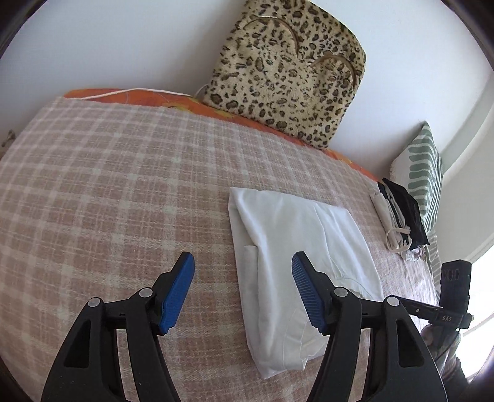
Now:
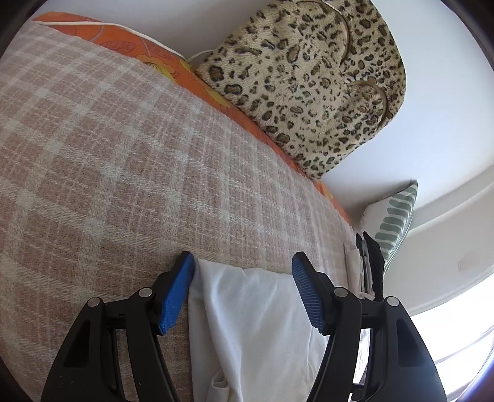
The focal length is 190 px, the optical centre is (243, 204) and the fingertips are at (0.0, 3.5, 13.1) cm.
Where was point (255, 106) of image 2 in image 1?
[251, 110]
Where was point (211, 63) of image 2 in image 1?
[210, 93]
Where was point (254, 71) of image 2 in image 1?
[239, 87]
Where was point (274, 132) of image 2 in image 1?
[272, 123]
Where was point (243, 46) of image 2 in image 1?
[225, 74]
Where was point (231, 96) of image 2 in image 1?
[232, 109]
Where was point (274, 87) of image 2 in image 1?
[258, 92]
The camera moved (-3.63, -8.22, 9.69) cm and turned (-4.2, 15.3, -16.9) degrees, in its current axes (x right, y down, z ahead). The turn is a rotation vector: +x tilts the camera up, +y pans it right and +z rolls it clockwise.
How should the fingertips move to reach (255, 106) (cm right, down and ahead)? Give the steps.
In image 1: (251, 110)
Lens distortion: too large to triangulate
Depth ≈ 26.9 cm
Right of the camera ≈ 1.8 cm
Down from the camera ≈ -15.3 cm
From the fingertips = (right, down, depth) - fingertips = (1.8, -15.3, 26.9) - (0.0, 3.5, 13.1) = (1.8, -18.8, 13.8) cm
Between the fingers? no
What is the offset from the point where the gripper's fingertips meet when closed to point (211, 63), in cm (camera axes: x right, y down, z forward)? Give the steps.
In image 1: (210, 93)
Lens distortion: too large to triangulate
Depth ≈ 21.2 cm
Right of the camera ≈ -4.6 cm
Down from the camera ≈ -19.9 cm
From the fingertips = (right, down, depth) - fingertips = (-4.6, -19.9, 21.2) - (0.0, 3.5, 13.1) = (-4.6, -23.4, 8.1) cm
Between the fingers? no
